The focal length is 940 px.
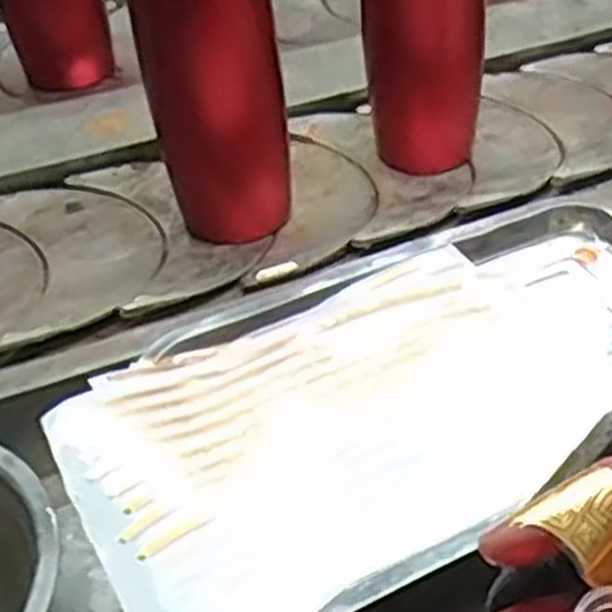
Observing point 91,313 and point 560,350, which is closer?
point 560,350

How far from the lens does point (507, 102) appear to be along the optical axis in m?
0.76

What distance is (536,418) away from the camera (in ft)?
1.50

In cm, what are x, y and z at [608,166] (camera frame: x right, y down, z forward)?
(22.0, -10.2, 66.3)

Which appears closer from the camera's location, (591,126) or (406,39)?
(406,39)

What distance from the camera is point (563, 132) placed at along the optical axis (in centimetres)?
71.8

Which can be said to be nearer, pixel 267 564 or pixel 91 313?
pixel 267 564

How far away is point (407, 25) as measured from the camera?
0.64 m

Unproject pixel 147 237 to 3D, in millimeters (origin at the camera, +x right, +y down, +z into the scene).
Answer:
(-104, -45, 648)

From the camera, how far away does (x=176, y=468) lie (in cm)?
44.1

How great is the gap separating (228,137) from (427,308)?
173mm

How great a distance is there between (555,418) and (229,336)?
0.18m

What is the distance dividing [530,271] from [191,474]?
23.6 cm

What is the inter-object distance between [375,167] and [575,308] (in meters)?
0.23

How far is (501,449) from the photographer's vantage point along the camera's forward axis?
0.44 meters

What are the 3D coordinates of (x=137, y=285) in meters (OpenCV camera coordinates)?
(-0.103, -0.012, 0.602)

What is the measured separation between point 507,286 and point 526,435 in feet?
0.38

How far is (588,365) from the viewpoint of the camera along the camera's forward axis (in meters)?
0.48

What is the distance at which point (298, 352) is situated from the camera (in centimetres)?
50.3

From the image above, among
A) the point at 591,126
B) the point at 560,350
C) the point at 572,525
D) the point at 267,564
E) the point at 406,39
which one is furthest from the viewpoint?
the point at 591,126

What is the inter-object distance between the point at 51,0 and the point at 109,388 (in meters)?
0.43

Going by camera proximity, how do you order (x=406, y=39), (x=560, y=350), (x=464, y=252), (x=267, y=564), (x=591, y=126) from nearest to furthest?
(x=267, y=564), (x=560, y=350), (x=464, y=252), (x=406, y=39), (x=591, y=126)

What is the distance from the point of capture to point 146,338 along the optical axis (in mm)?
547
